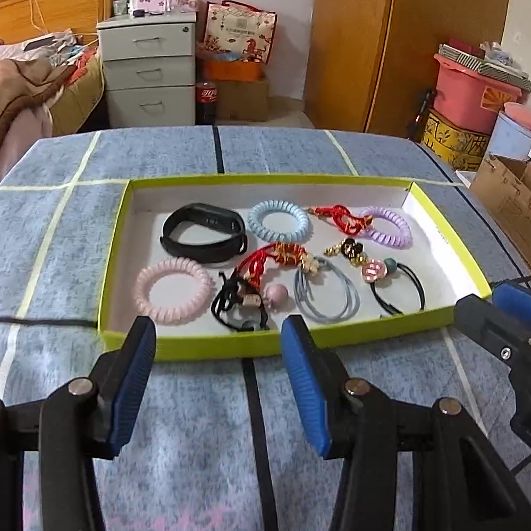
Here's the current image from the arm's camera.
Going straight to the round pink charm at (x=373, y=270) from the pink ball, does the wrist move toward the image's right or left side?
Right
Which direction, right or left, in the image should the pink ball be carried to place it onto the pink coil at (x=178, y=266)?
Left
If one sentence says the round pink charm is not left of centre and another says the round pink charm is not right of centre, which sentence is wrong, the second or the first?
The second
Would nudging the camera rightward bring the pink coil closer to the middle of the view?
No
